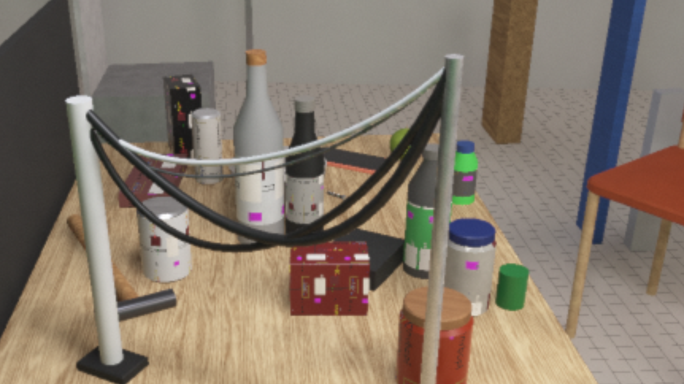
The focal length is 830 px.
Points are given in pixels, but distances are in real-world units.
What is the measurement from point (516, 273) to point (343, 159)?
0.576 m

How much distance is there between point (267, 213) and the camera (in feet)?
4.185

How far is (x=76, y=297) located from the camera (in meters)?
1.143

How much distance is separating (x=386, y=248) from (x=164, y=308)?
339 millimetres

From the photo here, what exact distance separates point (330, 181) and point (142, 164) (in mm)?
729

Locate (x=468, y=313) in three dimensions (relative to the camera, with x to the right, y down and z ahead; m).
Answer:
(0.138, 0.133, 0.921)

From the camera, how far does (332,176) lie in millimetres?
1570

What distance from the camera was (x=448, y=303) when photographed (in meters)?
0.936

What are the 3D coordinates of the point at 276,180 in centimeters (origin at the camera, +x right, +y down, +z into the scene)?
(-10.0, -1.8, 126.5)

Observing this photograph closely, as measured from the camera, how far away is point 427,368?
782 mm

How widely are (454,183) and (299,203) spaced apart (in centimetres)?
31.1

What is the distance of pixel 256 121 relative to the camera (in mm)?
1222

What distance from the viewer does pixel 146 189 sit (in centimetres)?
143.3

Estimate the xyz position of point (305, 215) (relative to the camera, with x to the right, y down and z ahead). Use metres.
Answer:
(-0.057, 0.036, 1.282)

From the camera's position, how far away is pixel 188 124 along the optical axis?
5.312ft

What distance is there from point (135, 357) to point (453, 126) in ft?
1.706

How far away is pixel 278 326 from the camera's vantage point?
42.89 inches
